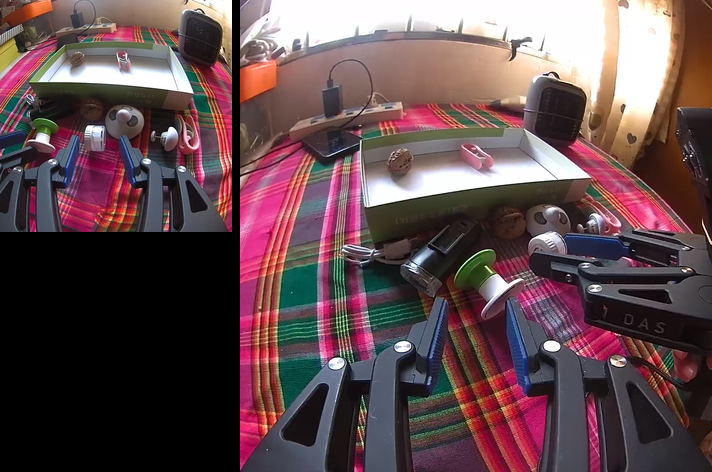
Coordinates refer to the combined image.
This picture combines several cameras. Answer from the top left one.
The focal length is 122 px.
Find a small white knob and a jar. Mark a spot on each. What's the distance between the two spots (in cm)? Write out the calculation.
Small white knob: at (168, 138), depth ≈ 10.4 cm
Jar: at (95, 138), depth ≈ 11.3 cm
Difference in the image plane ≈ 7.3 cm
Depth difference = 11.3 - 10.4 = 0.9 cm
Straight-line distance = √(difference in the image plane² + depth difference²) = √(7.3² + 0.9²) = 7.4 cm
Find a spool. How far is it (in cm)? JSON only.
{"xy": [43, 137], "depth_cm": 12.1}
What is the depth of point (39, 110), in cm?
14.9
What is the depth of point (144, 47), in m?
0.219
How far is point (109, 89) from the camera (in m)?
0.145
